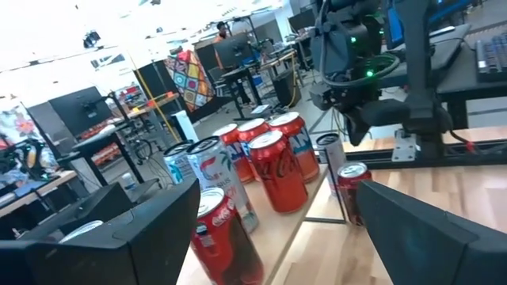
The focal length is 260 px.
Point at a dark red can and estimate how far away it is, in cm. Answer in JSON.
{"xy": [354, 172], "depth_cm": 48.7}
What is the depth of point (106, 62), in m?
4.651
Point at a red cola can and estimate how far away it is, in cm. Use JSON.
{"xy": [223, 246], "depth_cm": 26.9}
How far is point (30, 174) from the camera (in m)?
2.485
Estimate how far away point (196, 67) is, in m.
5.669
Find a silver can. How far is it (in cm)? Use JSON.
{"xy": [208, 157], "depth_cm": 35.0}
